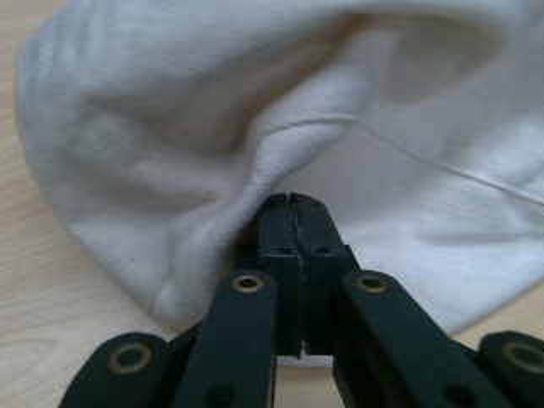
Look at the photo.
Question: Determine the distance from the spot at (339, 189) to the spot at (391, 325).
A. 9.8 centimetres
B. 15.6 centimetres
Answer: A. 9.8 centimetres

Question: Find the depth of the spot at (339, 315).
A. 7.7 centimetres
B. 4.6 centimetres
C. 1.7 centimetres
D. 2.8 centimetres
Answer: A. 7.7 centimetres

Question: am i right that the spot at (391, 325) is further from camera than the spot at (441, 277)
A. No
B. Yes
Answer: A. No

Question: From this vantage point, how far off is the spot at (376, 199)?
A. 16.0 centimetres
B. 25.9 centimetres
Answer: A. 16.0 centimetres

Question: For the log: distance between the spot at (396, 310) and the spot at (376, 199)?
A. 10.0 centimetres
B. 14.2 centimetres
C. 20.2 centimetres
D. 7.0 centimetres
Answer: A. 10.0 centimetres

Question: Report the depth value at the spot at (339, 189).
A. 23.5 centimetres
B. 15.5 centimetres
Answer: B. 15.5 centimetres

